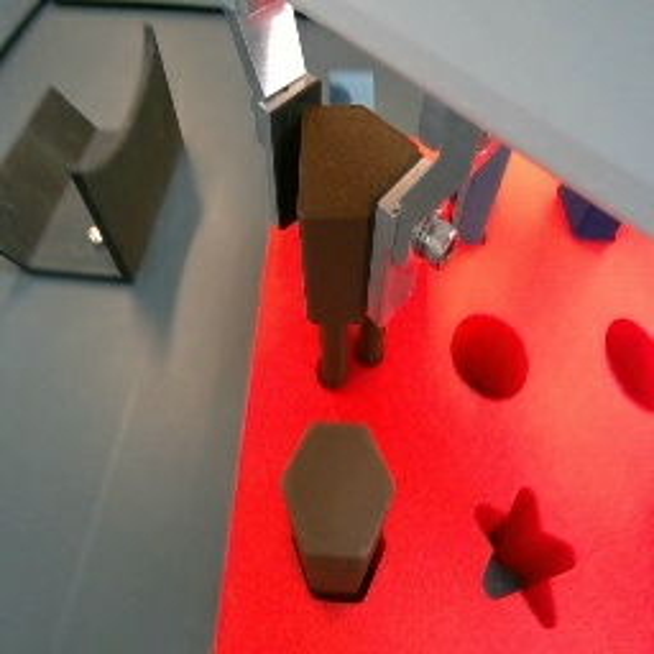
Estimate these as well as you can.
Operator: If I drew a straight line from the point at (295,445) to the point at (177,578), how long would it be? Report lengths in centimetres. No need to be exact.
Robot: 9 cm.
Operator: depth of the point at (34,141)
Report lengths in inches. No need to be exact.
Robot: 12 in.
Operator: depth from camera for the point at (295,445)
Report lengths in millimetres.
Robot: 172 mm.
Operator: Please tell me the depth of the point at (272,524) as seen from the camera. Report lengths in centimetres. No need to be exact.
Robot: 16 cm.
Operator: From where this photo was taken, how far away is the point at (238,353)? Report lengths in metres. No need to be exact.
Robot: 0.25 m.
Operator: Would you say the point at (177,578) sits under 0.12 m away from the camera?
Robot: No.
